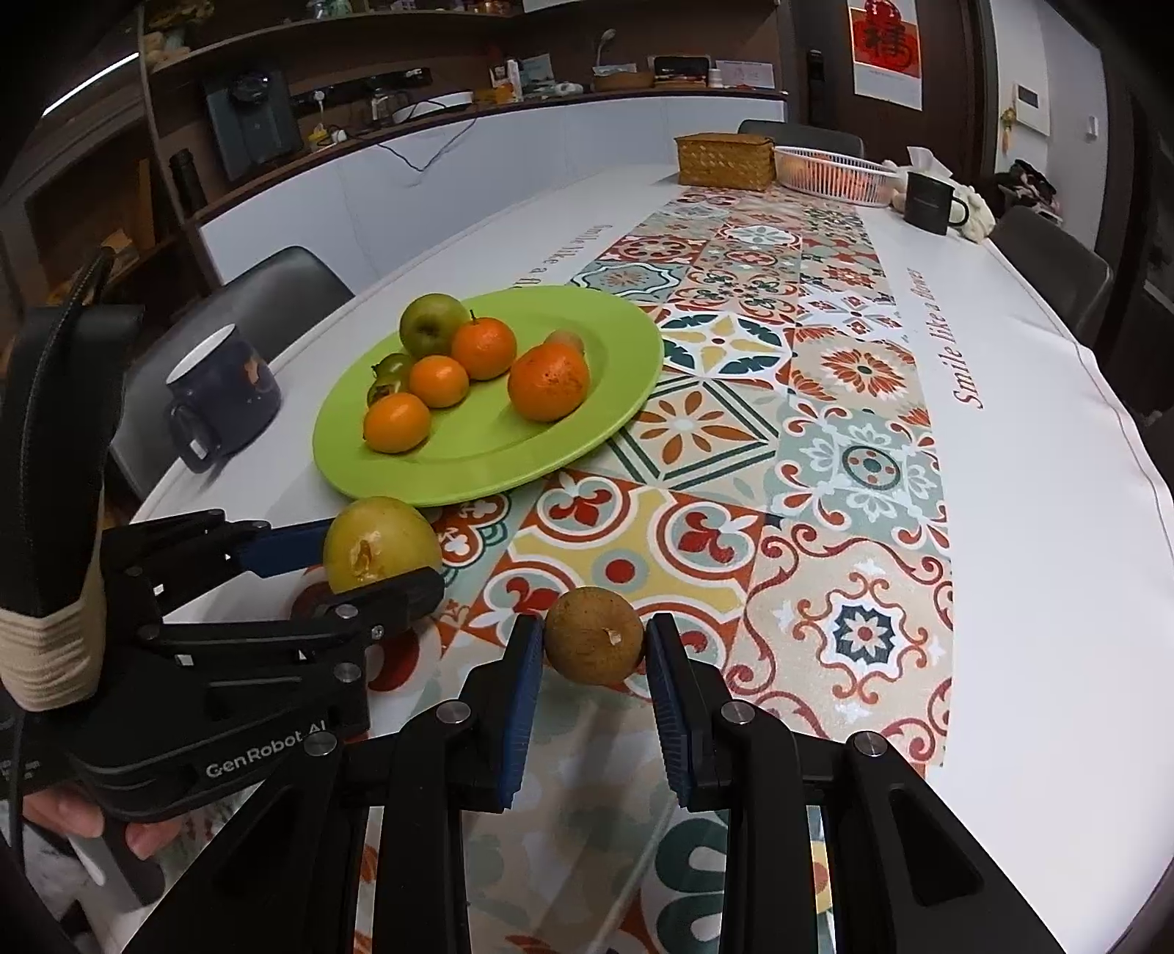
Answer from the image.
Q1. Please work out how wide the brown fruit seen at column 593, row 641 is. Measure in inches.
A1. 1.0

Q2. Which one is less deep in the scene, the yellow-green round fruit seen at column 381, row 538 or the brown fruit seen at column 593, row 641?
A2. brown fruit

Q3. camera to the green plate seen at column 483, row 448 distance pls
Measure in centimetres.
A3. 22.9

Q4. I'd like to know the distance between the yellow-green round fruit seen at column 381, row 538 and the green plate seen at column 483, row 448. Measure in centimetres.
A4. 9.3

